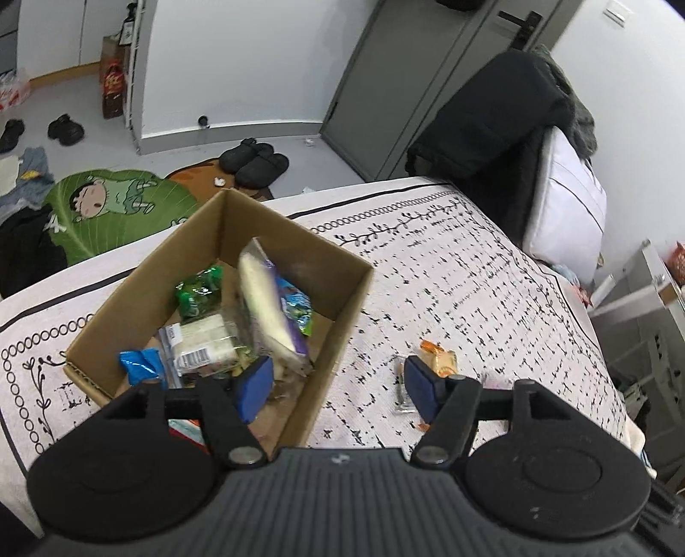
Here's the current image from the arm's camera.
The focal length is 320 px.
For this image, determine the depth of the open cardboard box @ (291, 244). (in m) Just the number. 0.273
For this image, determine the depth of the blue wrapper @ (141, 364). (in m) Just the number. 0.207
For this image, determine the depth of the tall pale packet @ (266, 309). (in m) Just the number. 0.233
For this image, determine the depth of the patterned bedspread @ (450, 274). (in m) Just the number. 0.432
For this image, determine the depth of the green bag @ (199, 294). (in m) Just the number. 0.246
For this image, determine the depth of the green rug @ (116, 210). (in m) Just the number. 0.804
